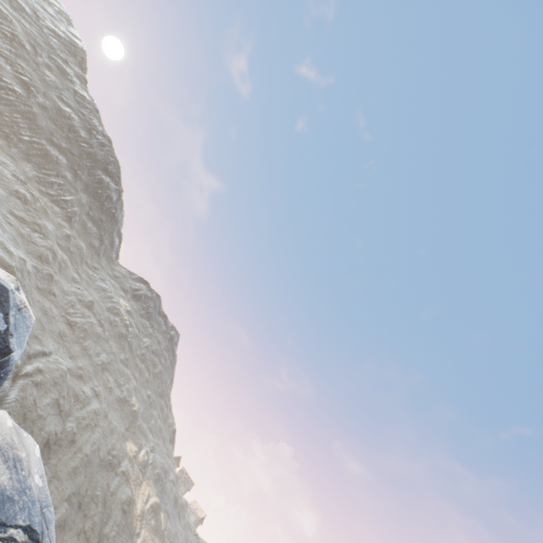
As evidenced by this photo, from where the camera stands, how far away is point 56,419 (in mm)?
29766

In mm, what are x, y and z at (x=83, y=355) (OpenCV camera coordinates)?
(-31516, 14015, 45531)

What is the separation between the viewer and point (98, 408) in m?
41.5

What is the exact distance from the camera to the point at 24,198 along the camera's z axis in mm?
47750

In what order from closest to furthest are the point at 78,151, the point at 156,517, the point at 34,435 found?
1. the point at 34,435
2. the point at 156,517
3. the point at 78,151

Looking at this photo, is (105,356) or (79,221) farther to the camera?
(79,221)

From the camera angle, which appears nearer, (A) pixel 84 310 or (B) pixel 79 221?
(A) pixel 84 310

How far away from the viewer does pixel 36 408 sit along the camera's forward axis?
26.8 m

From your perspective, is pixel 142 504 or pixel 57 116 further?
pixel 57 116

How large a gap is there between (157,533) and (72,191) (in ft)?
241

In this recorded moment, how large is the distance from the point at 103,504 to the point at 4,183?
4977 cm

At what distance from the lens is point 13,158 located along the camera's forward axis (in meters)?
53.0

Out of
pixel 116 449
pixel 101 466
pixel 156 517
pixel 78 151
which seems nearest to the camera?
pixel 101 466

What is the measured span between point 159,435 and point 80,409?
145ft

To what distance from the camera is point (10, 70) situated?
56.0 meters

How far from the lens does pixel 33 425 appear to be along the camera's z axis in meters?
25.6

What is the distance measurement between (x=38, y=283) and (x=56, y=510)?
29.6 meters

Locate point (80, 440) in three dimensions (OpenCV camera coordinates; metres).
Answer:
(-23.08, 20.42, 32.75)

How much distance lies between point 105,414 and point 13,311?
39550mm

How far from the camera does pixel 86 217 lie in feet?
237

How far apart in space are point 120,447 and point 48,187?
183 ft

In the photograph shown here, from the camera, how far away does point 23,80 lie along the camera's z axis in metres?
58.4

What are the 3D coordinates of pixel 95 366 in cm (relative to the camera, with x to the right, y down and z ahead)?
(-3092, 1662, 4769)
